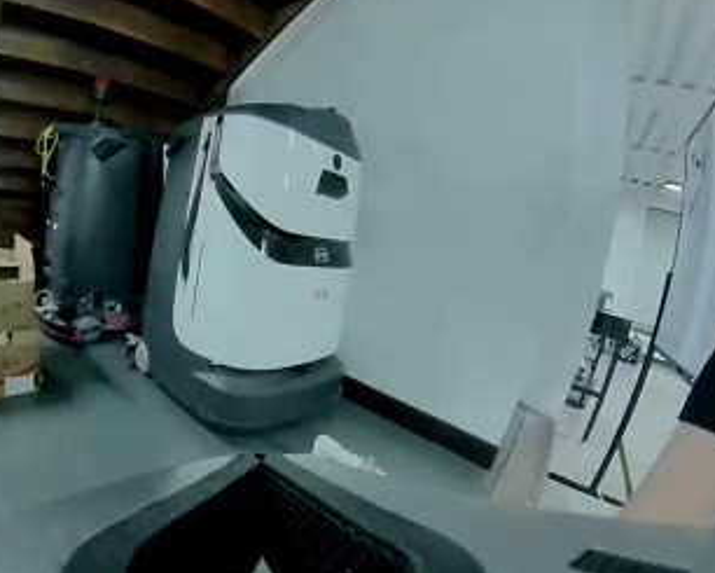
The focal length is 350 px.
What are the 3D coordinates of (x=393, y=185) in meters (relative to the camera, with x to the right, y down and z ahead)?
(0.153, -0.400, 1.422)

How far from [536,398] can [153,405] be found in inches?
74.26

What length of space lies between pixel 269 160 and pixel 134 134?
948 mm

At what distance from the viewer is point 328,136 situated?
1.085 meters

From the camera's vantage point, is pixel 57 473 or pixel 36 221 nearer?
pixel 57 473

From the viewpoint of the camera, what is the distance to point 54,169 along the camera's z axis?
1.292 m

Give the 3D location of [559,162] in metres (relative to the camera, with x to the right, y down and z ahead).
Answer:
(0.690, -0.400, 1.141)

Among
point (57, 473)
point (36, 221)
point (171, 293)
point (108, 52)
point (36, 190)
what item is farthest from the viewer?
point (36, 221)

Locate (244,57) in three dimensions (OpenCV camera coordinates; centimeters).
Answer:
(-53.9, -124.1, 162.0)

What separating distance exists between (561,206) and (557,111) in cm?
32.5

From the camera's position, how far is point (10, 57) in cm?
88.9

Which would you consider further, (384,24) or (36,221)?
(36,221)

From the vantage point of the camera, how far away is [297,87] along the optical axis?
64.17 inches

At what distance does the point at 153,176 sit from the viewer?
4.899ft

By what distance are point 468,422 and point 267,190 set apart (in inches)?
42.42

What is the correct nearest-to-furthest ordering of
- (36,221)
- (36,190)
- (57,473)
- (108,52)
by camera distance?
(57,473) → (108,52) → (36,190) → (36,221)

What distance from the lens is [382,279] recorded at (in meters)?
1.455

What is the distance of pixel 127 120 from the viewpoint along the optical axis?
5.360 ft

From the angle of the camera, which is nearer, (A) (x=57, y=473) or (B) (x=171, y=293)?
(A) (x=57, y=473)

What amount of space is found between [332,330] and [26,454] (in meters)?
1.081

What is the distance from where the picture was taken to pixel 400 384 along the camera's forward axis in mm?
1423

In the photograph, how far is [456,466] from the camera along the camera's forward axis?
4.037 ft

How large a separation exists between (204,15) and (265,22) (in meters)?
0.329
